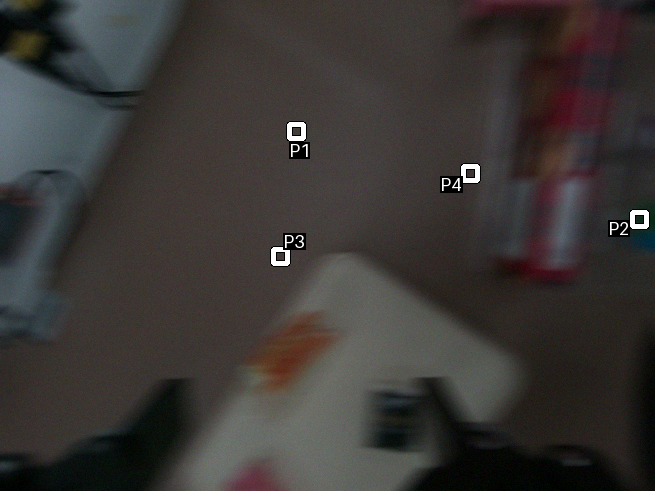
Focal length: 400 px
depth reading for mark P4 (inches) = 17.2
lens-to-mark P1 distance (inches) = 17.9
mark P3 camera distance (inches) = 18.4
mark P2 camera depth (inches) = 13.1
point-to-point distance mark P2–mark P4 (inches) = 6.3
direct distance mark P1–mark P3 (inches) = 5.8
